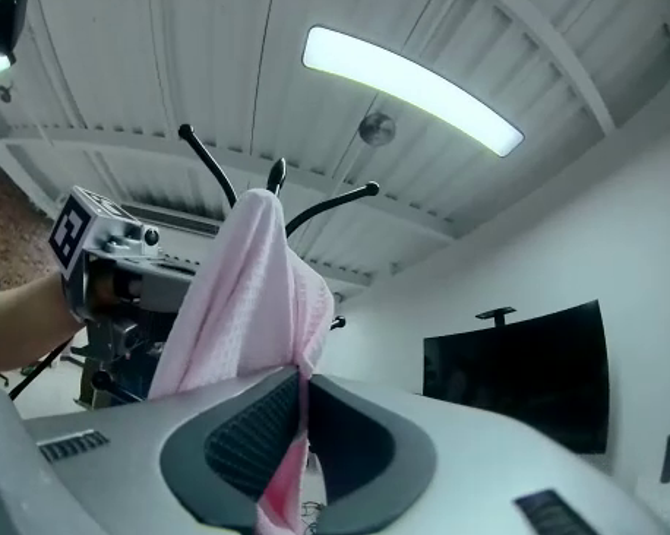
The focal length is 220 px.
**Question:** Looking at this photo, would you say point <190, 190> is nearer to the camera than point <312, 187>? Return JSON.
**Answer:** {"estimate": false}

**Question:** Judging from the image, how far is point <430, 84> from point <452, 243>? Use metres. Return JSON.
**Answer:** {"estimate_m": 1.78}

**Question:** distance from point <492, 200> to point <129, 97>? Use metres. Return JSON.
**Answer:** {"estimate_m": 3.28}

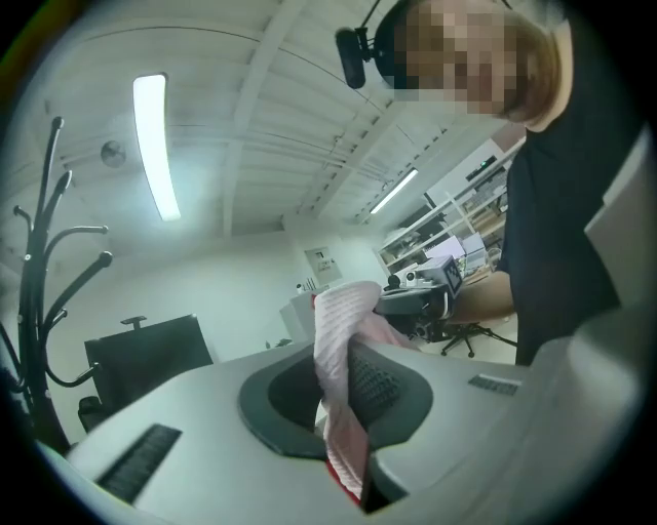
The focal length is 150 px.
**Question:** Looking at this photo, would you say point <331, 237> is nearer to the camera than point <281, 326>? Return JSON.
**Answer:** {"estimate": false}

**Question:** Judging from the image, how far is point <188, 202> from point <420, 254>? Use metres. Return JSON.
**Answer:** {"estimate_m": 4.04}

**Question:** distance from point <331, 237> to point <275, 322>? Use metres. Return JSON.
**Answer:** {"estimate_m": 1.74}

